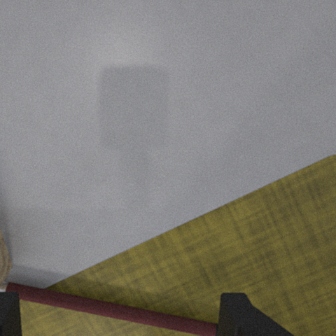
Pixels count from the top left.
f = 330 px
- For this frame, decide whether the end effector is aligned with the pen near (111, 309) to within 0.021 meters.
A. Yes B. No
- B
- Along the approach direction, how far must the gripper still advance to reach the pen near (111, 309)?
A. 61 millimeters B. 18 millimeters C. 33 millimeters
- A
